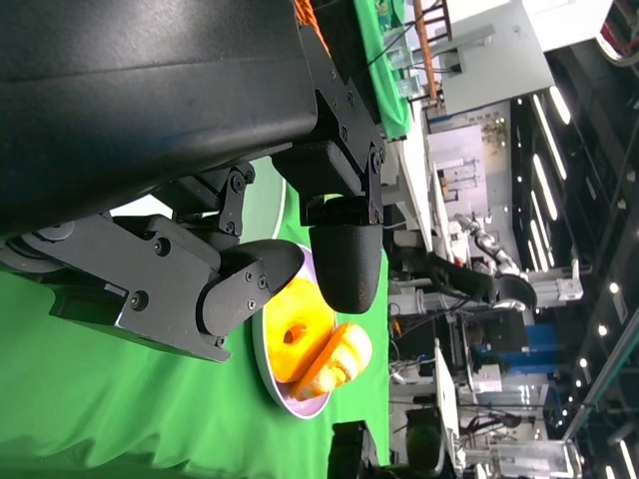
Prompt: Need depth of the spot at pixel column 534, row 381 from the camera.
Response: 5.64 m

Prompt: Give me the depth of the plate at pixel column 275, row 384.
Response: 0.38 m

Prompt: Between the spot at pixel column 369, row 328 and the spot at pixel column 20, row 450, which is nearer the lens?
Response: the spot at pixel column 20, row 450

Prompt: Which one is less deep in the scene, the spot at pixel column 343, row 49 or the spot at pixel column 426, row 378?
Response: the spot at pixel column 343, row 49

